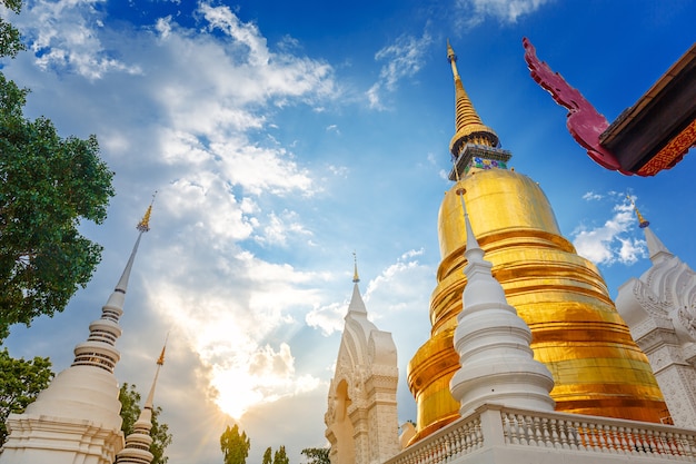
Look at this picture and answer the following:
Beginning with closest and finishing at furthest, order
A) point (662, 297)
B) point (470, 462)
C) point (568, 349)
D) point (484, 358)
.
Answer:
point (470, 462) → point (484, 358) → point (662, 297) → point (568, 349)

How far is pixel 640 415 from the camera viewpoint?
374 inches

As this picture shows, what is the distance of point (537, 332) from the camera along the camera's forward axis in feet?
36.2

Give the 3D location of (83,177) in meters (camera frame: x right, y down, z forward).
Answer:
(-4.92, -1.02, 9.01)

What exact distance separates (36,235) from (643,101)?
8.78m

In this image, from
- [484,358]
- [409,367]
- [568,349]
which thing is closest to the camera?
[484,358]

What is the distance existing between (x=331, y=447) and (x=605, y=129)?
11585mm

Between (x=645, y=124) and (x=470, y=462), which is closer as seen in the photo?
(x=645, y=124)

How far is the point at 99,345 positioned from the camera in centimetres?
1103

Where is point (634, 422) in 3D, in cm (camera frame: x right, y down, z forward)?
(372, 247, 627)

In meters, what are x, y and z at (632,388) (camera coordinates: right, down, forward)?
(5.87, 3.24, 9.98)

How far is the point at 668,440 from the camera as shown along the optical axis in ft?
21.1

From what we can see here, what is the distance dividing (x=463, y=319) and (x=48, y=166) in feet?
24.7

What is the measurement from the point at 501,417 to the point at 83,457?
8.07 m

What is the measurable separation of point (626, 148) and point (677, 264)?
8290 millimetres

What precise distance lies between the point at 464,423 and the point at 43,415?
812cm

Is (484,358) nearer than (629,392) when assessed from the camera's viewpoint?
Yes

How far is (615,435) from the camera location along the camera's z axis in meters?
6.08

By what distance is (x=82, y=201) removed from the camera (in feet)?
29.6

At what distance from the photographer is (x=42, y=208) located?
7988 millimetres

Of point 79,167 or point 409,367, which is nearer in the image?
point 79,167

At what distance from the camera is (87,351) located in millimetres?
10938

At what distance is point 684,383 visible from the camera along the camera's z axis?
7875 mm
